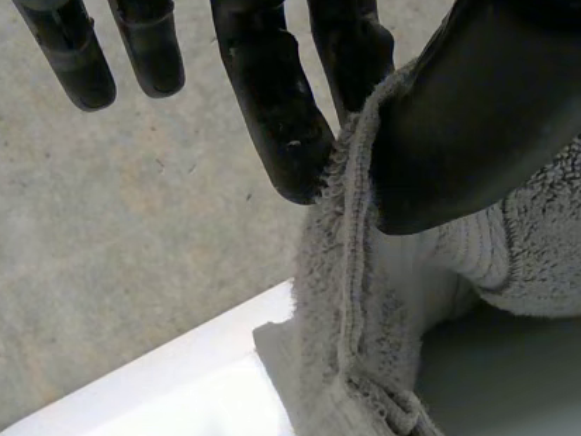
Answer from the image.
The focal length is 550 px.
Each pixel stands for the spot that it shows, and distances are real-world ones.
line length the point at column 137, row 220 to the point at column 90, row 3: 21 centimeters.
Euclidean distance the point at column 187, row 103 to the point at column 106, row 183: 11 centimeters.
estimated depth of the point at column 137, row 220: 57 centimeters.
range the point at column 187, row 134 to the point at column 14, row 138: 16 centimeters.
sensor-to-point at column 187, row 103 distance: 57 centimeters.
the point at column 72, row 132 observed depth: 55 centimeters.
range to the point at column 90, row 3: 55 centimeters.
